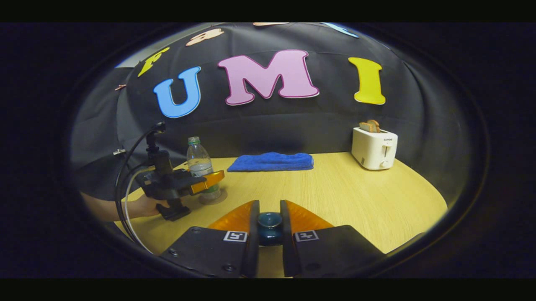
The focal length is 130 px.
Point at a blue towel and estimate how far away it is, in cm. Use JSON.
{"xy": [272, 161], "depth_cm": 53.7}
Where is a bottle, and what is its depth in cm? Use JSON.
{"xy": [199, 163], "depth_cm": 30.1}
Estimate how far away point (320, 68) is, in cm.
39.9
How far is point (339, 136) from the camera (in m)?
0.539
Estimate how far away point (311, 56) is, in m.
0.377
